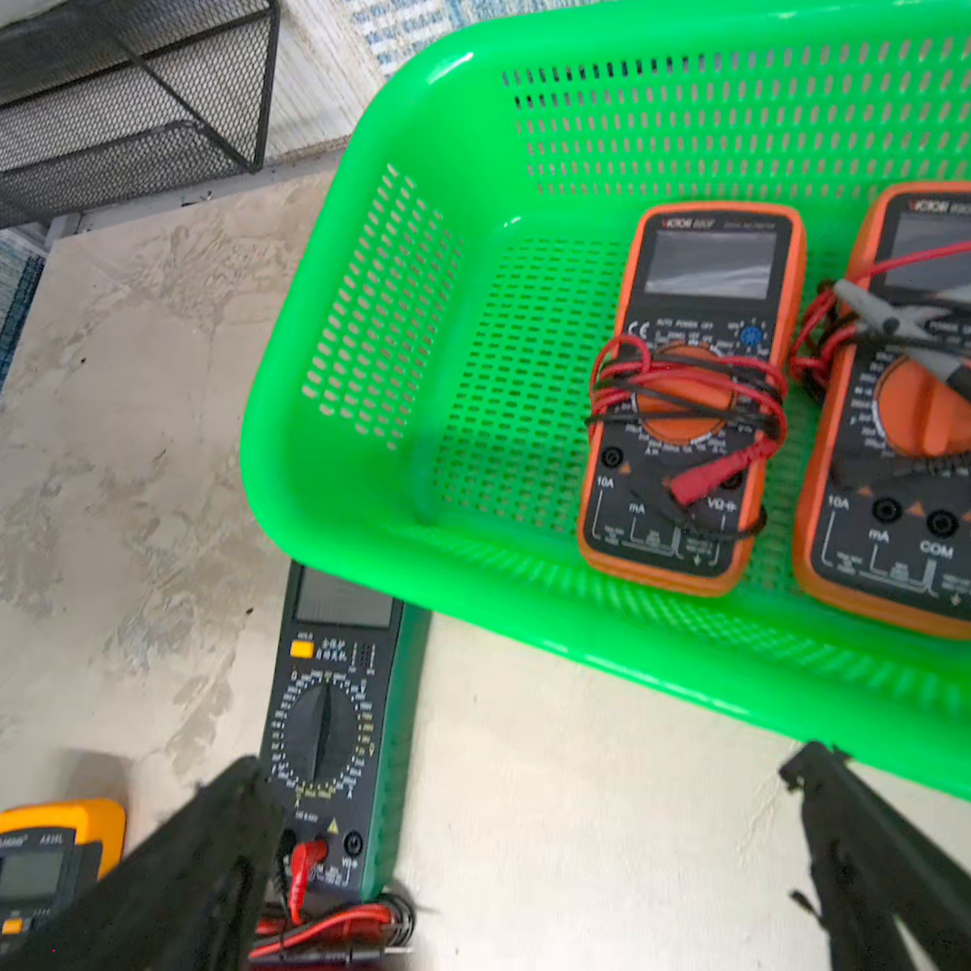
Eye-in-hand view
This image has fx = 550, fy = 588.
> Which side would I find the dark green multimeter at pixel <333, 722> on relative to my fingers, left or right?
left
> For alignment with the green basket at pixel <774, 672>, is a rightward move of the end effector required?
Yes.
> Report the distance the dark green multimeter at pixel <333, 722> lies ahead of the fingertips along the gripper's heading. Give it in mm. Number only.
139
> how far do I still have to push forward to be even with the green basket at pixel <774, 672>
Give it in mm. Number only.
65
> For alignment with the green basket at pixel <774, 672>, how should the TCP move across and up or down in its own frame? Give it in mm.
74 to the right, 37 down
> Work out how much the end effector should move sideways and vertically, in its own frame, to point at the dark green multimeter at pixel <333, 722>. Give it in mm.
106 to the left, 144 down
